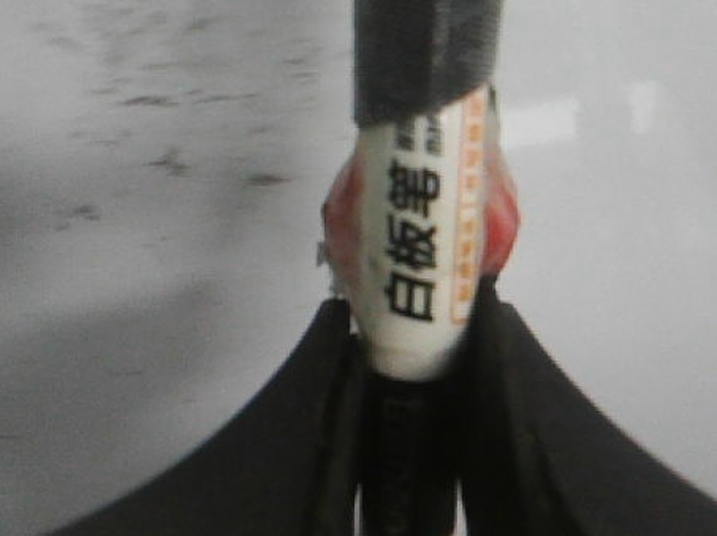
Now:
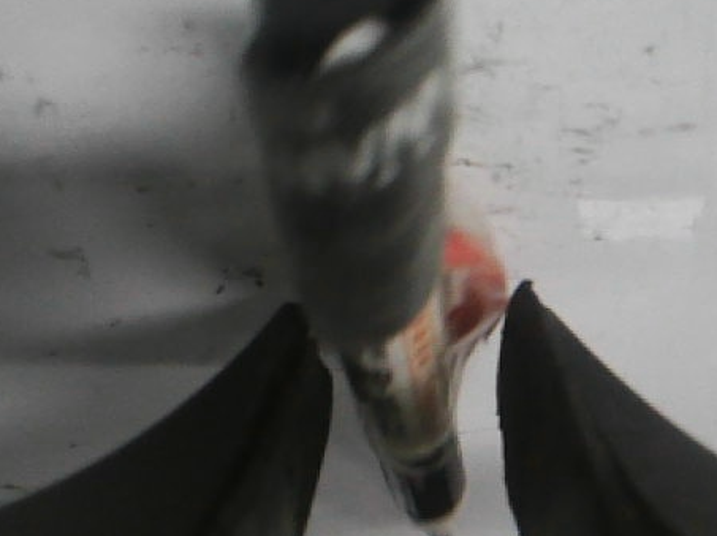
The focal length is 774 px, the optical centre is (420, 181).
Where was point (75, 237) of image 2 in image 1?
out of view
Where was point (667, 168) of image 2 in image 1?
hidden
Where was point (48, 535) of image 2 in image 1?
on the gripper
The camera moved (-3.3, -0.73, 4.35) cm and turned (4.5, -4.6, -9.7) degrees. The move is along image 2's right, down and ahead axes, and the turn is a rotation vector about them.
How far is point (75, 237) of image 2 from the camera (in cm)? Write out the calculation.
In image 1: out of view, so can't triangulate
Estimated depth ≈ 12.9 cm
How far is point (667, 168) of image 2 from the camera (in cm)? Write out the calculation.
In image 1: hidden, so can't triangulate
Estimated depth ≈ 12.7 cm
